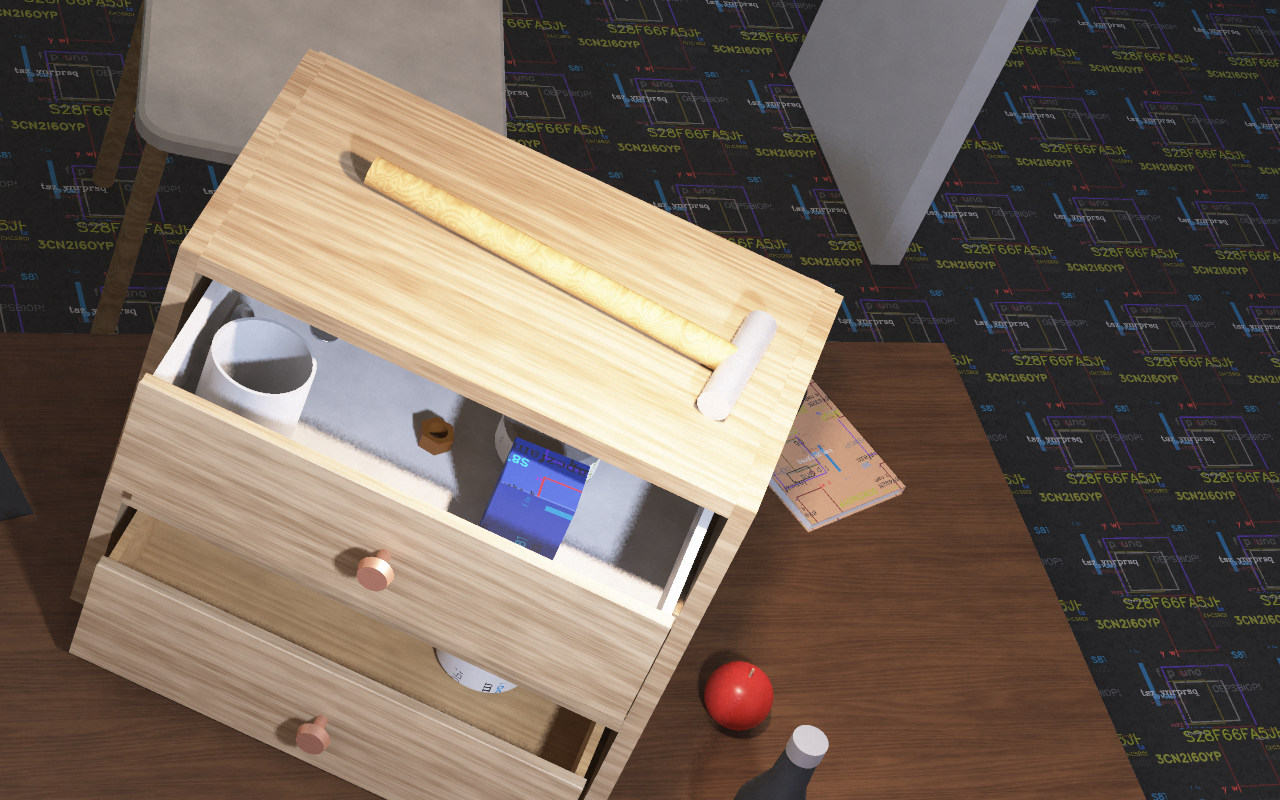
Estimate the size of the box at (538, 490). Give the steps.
Physical span ≈ 7.5 cm
Edges: (516, 542), (555, 452)
Span in the image = √((555 − 516)² + (542 − 452)²) = 98 px
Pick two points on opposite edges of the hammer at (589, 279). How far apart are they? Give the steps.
Physical span ≈ 33.8 cm
Edges: (377, 157), (752, 373)
Span in the image = √((752 − 377)² + (373 − 157)²) = 433 px
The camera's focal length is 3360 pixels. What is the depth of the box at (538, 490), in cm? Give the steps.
Distance from the camera = focal length × physical span / span in the image = 3360 × 7.5 / 98 = 257.1 cm
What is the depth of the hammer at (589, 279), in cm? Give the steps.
Distance from the camera = focal length × physical span / span in the image = 3360 × 33.8 / 433 = 262.3 cm
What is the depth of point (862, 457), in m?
3.208
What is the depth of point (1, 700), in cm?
271.3
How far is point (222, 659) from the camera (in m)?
2.694
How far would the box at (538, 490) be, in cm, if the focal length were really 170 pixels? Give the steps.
Distance from the camera = focal length × physical span / span in the image = 170 × 7.5 / 98 = 13.0 cm
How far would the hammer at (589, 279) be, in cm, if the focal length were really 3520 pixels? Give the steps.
Distance from the camera = focal length × physical span / span in the image = 3520 × 33.8 / 433 = 274.8 cm
